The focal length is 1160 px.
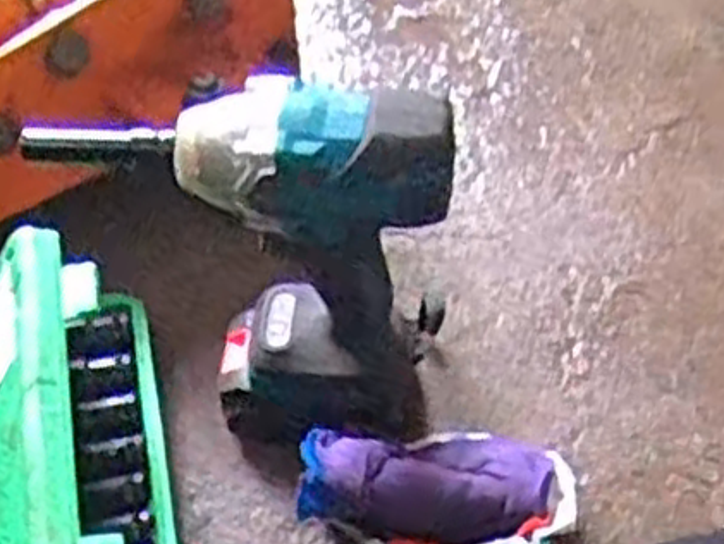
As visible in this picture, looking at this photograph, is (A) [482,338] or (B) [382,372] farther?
(A) [482,338]

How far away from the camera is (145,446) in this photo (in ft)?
2.205

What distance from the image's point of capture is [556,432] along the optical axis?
0.695 meters

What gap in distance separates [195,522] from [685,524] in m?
0.281

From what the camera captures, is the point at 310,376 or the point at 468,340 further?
the point at 468,340

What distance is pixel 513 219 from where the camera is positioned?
0.811 m

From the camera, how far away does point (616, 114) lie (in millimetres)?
868

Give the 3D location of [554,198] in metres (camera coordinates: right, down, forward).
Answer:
(0.135, -0.051, 0.822)

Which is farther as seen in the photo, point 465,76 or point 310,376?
point 465,76

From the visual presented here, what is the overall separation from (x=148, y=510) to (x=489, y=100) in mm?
412

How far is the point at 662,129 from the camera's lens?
861mm

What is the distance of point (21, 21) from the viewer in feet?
2.382

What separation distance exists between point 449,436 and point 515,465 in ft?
0.168

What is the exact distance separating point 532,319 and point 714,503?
167mm

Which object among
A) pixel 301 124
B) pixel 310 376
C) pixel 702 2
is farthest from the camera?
pixel 702 2

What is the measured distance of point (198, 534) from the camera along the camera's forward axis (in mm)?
661

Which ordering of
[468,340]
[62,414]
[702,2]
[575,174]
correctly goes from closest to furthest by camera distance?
[62,414]
[468,340]
[575,174]
[702,2]

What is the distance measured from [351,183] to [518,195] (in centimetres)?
31.2

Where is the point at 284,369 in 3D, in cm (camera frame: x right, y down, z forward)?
(-4.4, 5.5, 65.6)

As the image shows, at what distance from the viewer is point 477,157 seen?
84.9 centimetres

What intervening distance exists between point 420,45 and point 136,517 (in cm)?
45.7

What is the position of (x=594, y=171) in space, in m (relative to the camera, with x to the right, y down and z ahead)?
(0.165, -0.071, 0.835)

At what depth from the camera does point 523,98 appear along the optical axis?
2.899 ft
